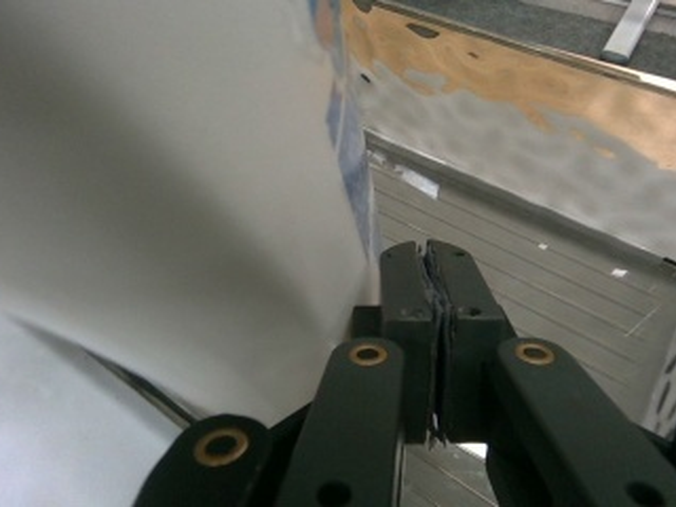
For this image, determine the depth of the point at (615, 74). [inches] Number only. 5.4
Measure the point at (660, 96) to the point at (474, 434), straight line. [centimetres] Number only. 12.5
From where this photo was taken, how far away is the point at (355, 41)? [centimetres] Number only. 19.5
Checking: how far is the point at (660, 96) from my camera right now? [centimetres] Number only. 13.5
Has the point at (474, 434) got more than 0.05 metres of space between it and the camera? yes
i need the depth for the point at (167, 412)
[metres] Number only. 0.181
